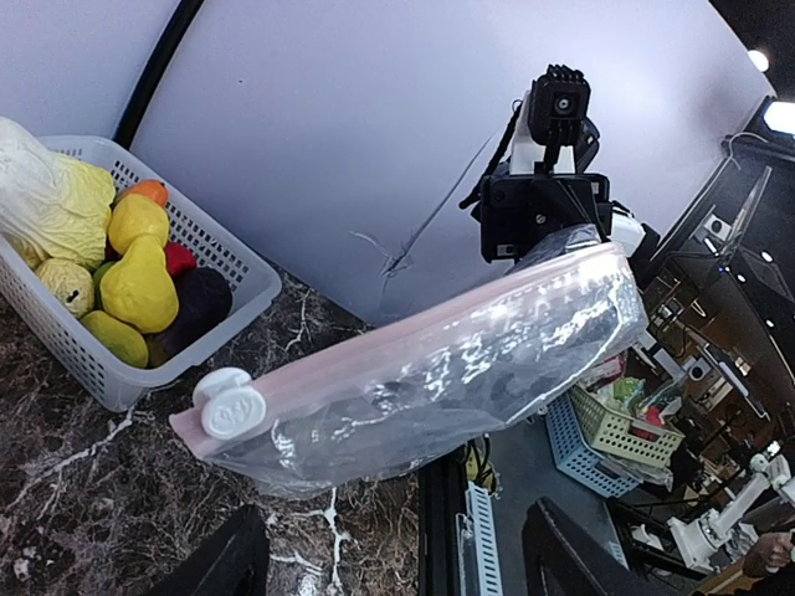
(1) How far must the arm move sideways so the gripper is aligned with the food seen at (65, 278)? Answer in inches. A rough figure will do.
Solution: left by 11 in
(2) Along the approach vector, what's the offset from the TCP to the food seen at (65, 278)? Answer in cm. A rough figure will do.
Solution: 21 cm
